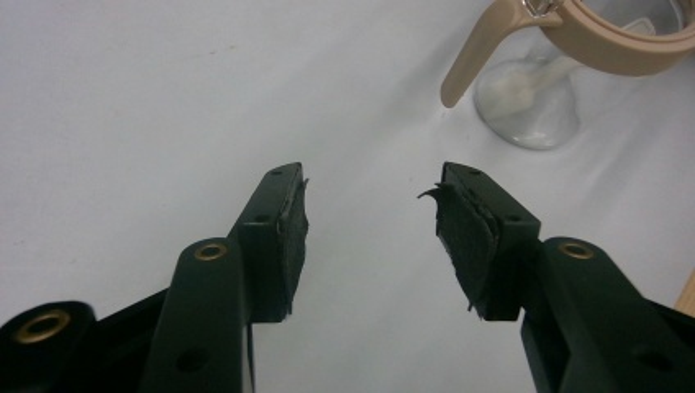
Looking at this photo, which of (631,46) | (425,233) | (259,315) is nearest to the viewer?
(259,315)

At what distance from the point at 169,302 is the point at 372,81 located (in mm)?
214

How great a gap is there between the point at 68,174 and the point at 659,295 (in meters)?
0.35

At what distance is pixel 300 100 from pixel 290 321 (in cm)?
13.9

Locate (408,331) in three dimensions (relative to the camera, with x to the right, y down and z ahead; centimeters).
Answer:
(3.2, 7.2, 18.9)

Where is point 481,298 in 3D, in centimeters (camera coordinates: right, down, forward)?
(3.1, 2.4, 8.3)

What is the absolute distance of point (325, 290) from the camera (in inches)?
7.62

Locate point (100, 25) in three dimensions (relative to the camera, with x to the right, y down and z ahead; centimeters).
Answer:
(-17.4, -12.1, 24.8)

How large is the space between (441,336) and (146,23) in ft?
0.93

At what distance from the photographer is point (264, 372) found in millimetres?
176

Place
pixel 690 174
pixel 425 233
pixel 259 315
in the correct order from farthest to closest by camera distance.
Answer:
pixel 690 174
pixel 425 233
pixel 259 315

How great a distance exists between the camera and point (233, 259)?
0.237ft

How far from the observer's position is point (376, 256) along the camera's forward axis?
0.20m

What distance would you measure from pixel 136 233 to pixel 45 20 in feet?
0.58

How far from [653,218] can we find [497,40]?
0.16 m

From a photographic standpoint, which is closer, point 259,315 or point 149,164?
point 259,315

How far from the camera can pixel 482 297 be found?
3.25 inches

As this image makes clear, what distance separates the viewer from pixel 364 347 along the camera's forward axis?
0.604 feet

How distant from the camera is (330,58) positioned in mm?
250

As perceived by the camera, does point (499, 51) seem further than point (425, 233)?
Yes

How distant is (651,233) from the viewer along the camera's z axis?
0.22 m

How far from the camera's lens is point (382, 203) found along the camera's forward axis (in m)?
0.21

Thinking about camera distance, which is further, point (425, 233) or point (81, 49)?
point (81, 49)
